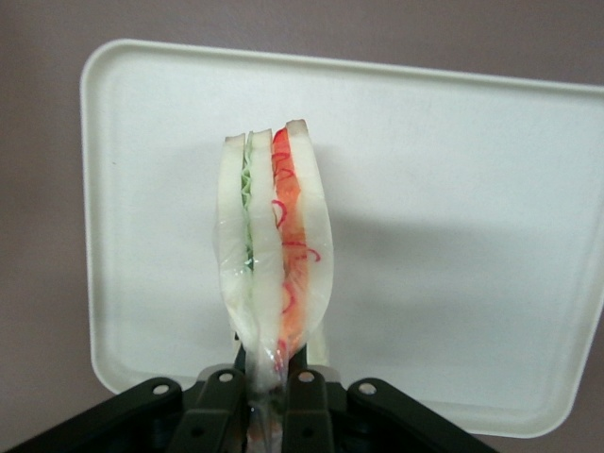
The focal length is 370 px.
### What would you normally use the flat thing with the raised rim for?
It's normally used for carrying or holding food and other items.

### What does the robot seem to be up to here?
Picking up or placing a wrapped sandwich.

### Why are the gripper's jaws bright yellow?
They aren't yellow; they're black.

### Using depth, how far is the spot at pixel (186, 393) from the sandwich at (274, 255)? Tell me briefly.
The Euclidean distance from the spot at pixel (186, 393) to the sandwich at (274, 255) measures 5.4 centimeters.

